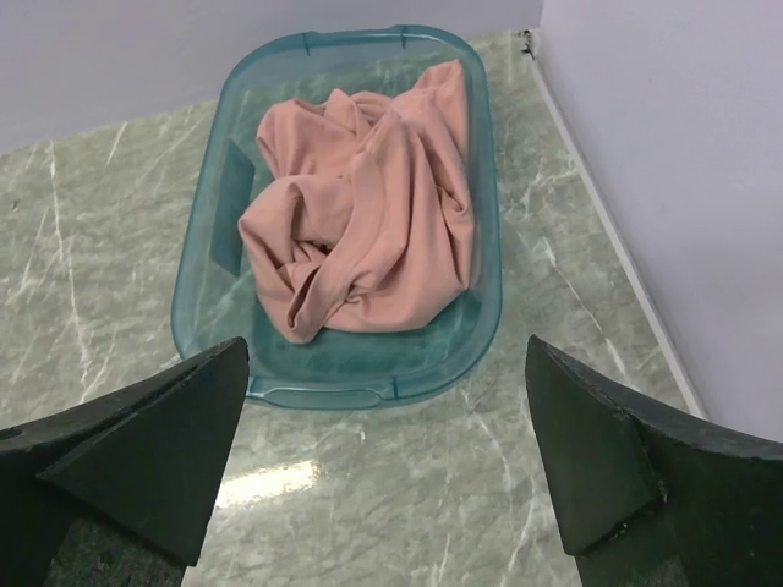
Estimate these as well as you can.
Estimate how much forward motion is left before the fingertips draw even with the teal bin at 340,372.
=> Close to 13.3 cm.
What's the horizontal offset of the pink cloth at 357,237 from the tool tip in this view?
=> Close to 3.2 cm to the left.
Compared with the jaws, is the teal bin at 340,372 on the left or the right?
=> Left!
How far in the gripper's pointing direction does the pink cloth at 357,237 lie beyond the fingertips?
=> Looks like 20.9 cm.
